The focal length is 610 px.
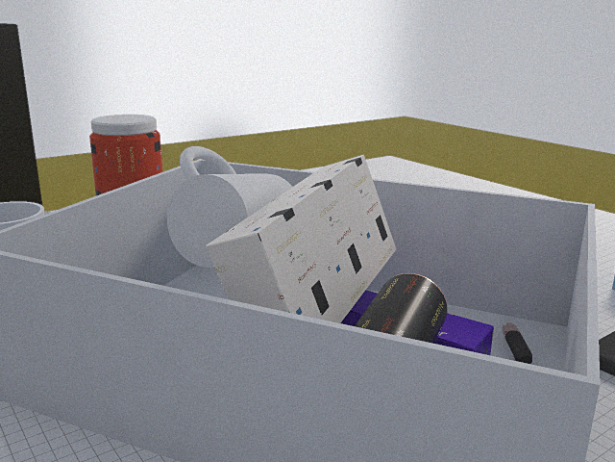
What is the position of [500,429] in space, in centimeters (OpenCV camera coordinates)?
(9.2, 9.5, 29.1)

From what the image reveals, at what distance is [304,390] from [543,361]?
263 mm

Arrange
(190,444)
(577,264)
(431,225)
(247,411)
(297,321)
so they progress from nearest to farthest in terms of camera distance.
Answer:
(297,321)
(247,411)
(190,444)
(577,264)
(431,225)

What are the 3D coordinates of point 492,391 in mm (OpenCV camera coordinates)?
(87, 75, 287)

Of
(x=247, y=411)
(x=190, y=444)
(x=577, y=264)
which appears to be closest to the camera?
(x=247, y=411)

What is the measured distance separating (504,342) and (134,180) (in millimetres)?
471

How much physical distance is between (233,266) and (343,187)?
0.133 m

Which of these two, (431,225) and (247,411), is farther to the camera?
(431,225)

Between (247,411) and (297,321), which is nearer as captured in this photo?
(297,321)

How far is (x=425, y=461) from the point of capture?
0.314 metres

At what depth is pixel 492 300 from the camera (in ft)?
1.912

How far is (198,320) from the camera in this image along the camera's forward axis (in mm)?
348

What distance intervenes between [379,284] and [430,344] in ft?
1.082

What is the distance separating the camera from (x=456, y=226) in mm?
575

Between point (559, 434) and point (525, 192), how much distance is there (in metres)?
0.784

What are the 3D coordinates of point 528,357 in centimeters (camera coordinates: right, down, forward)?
(17.8, 10.2, 49.3)

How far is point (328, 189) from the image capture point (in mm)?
444

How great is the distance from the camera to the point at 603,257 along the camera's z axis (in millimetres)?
735

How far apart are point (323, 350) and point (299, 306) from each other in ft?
0.204

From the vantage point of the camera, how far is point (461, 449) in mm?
303

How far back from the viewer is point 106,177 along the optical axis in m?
0.748

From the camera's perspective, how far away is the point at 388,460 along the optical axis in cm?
32.3

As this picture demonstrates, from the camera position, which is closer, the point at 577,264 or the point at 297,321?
the point at 297,321
